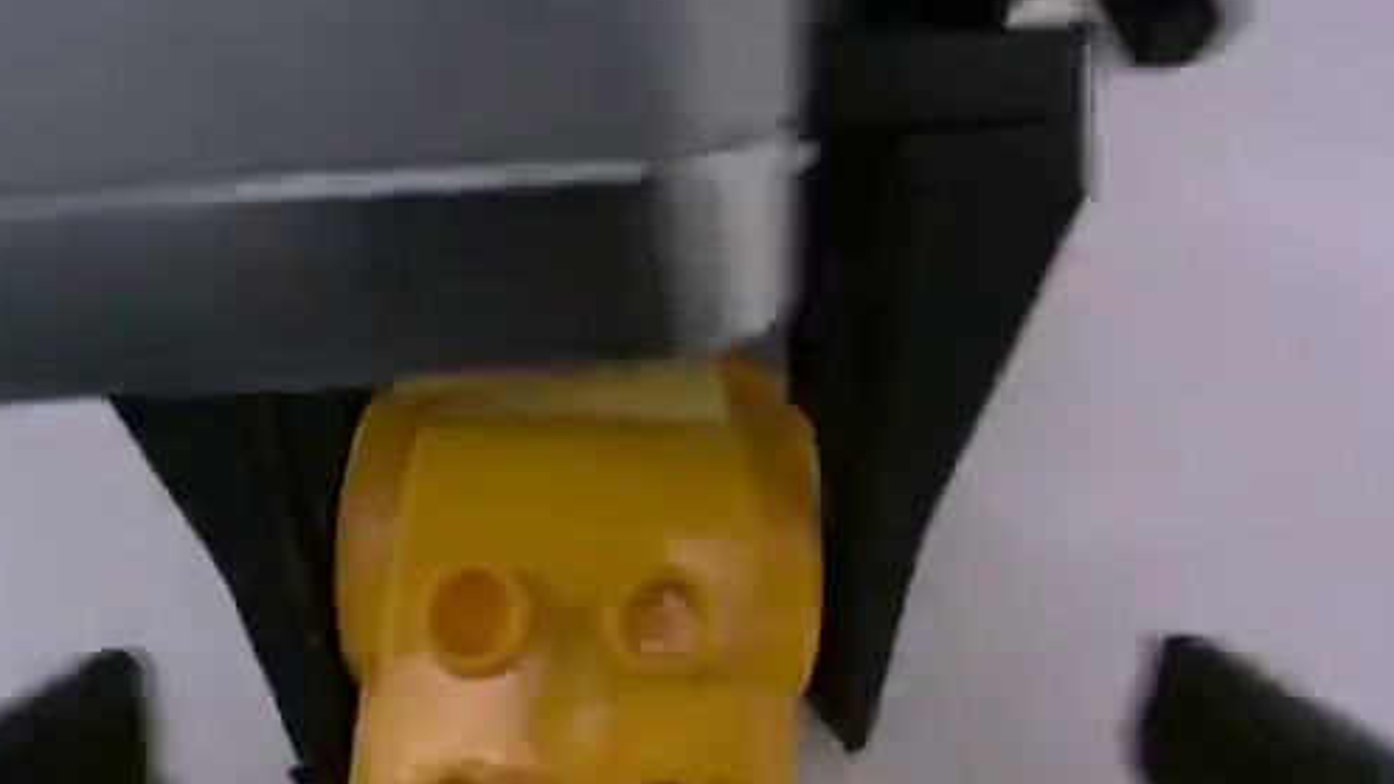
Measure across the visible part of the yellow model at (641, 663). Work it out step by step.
Physical span: about 4.7 cm
Opposite edges: (352, 663), (810, 663)
Span in pixels = 810 - 352 = 458 px
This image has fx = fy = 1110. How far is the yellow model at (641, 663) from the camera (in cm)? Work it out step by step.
Depth = focal length * physical span / span in pixels = 1110 * 4.7 / 458 = 11.4 cm
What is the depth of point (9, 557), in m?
0.16
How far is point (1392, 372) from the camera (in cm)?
17.5
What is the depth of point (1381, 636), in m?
0.16
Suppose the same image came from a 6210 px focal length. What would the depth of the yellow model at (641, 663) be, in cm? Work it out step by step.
Depth = focal length * physical span / span in pixels = 6210 * 4.7 / 458 = 63.7 cm
